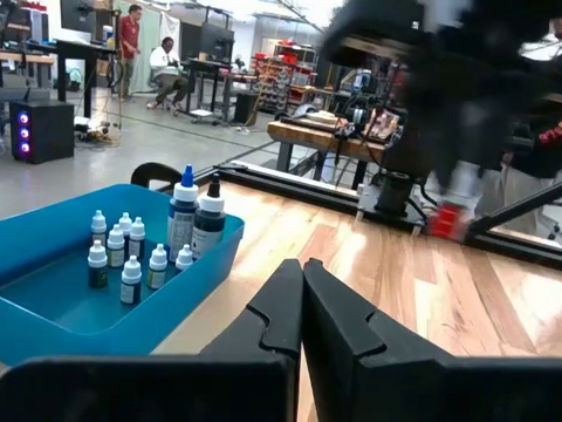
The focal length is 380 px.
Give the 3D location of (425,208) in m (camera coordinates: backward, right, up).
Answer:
(-0.801, 0.302, 0.006)

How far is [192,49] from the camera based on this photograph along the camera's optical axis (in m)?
4.44

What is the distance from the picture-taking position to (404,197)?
0.75 m

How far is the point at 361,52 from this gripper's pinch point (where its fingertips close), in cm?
19.8

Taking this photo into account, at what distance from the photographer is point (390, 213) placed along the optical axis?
75.9 cm

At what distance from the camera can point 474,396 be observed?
36 millimetres

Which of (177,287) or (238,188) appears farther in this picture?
(238,188)

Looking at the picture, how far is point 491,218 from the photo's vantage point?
0.73 metres

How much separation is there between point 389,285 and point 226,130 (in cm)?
414.2

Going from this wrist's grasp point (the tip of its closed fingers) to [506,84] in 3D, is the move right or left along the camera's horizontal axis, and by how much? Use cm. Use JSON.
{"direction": "right", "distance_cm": 12.9}

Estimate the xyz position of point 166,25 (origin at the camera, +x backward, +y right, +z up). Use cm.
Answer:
(-432.1, -131.5, 213.5)

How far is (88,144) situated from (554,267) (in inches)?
153.73

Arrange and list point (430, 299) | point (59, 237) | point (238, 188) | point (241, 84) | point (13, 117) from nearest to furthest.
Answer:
point (59, 237) < point (430, 299) < point (238, 188) < point (13, 117) < point (241, 84)

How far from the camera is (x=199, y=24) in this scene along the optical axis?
435.9 centimetres

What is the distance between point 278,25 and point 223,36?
2.190ft

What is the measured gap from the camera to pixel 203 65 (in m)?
4.47

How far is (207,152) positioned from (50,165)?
140.1 cm

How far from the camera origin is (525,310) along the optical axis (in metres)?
0.54

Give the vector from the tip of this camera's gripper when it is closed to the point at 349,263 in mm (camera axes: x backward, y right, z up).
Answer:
(-465, 96, -59)

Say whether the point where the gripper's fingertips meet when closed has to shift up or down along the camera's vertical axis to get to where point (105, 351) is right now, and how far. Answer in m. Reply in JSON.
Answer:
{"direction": "down", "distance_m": 0.079}

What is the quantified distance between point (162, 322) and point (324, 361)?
290mm

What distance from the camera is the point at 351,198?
32.71 inches

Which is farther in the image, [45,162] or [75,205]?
[45,162]

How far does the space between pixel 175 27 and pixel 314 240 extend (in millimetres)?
4485

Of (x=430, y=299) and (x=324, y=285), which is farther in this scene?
(x=430, y=299)

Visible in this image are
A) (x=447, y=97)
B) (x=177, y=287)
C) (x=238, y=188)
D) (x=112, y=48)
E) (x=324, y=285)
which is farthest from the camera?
(x=112, y=48)

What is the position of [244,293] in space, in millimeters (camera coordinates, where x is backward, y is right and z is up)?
(-446, -44, -97)
